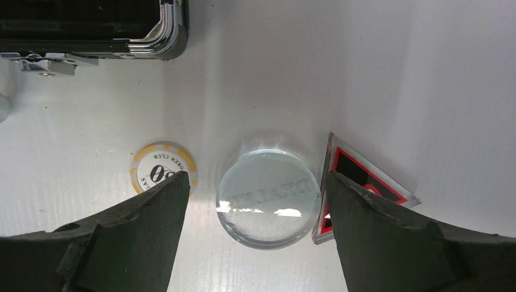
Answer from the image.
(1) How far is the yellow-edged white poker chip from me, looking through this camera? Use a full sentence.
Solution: The scene depth at the yellow-edged white poker chip is 6.2 inches.
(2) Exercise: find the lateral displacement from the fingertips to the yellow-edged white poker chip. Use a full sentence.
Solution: The arm's lateral step to align the jaws with the yellow-edged white poker chip is 2.2 inches left.
